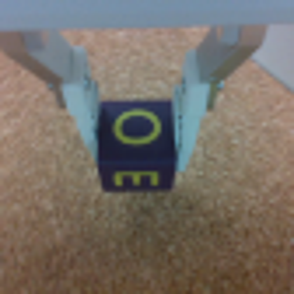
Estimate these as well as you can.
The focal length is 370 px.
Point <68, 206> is 0 mm above the work surface.
